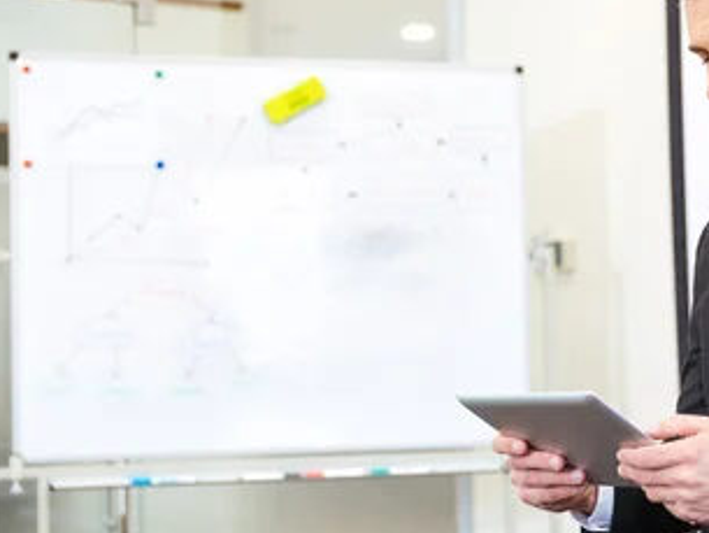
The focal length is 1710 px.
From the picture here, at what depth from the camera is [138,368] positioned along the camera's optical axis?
3614 millimetres

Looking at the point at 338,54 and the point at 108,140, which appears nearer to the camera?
the point at 108,140

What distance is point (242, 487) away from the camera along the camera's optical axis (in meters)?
4.25

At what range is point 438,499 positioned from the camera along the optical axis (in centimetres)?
440

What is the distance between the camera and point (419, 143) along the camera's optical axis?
387 centimetres

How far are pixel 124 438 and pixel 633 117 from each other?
1370 mm

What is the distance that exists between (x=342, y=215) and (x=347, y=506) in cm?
86

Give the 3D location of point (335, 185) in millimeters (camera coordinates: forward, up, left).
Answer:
(3814, 181, 41)

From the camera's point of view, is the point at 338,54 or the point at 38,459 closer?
the point at 38,459

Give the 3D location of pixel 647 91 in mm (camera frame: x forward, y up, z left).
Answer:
(3890, 399, -670)

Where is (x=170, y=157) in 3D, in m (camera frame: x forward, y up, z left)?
(3.69, 0.23, 0.39)

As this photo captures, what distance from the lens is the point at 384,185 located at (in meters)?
3.85

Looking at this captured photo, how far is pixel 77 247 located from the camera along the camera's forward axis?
3.59 meters

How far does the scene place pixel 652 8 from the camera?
152 inches

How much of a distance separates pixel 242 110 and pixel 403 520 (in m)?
1.22

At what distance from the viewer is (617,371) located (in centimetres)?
399

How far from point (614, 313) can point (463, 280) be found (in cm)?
39

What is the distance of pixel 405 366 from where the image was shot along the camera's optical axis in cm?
382

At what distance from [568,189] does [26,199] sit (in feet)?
4.42

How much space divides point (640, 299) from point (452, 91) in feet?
2.11
